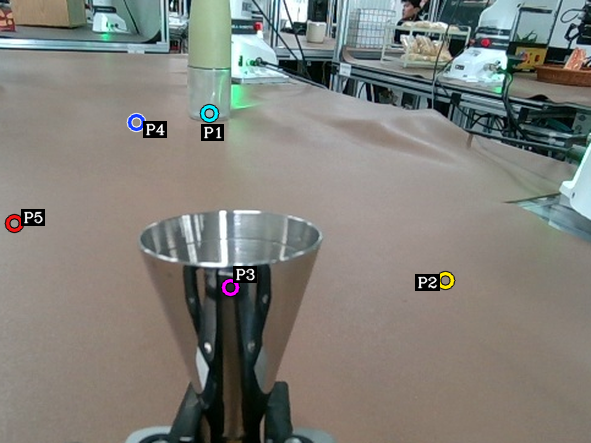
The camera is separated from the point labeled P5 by 37cm.
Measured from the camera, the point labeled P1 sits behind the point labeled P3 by 68cm.
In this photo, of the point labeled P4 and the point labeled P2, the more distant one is the point labeled P4.
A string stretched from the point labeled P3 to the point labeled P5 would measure 35cm.
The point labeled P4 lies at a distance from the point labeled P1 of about 12cm.
